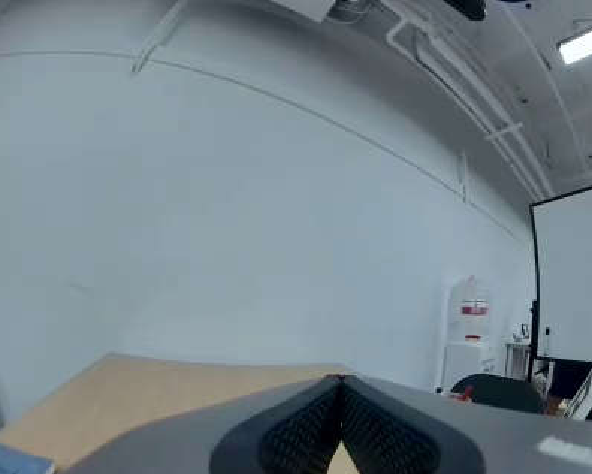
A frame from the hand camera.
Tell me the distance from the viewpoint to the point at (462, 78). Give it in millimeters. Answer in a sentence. The distance from the camera to the point at (462, 78) is 1223 millimeters.
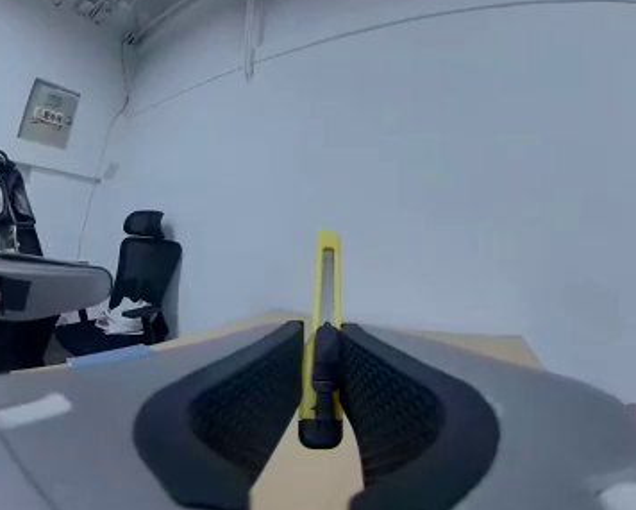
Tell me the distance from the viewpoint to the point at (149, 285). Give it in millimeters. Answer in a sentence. The distance from the camera to the point at (149, 285) is 1434 millimeters.
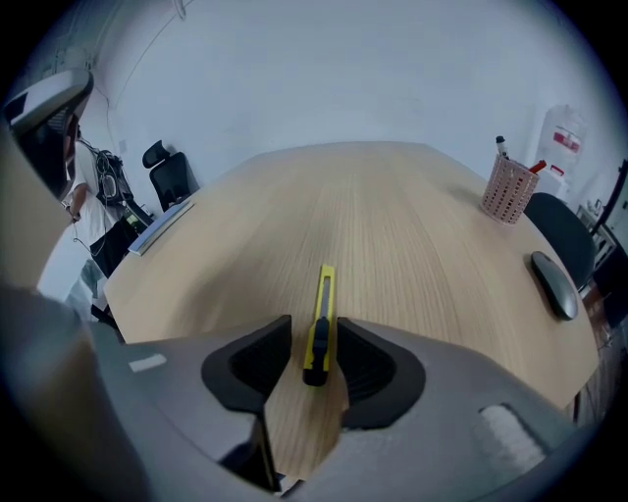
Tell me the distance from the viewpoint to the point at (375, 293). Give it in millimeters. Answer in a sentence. The distance from the camera to the point at (375, 293) is 112 millimeters.
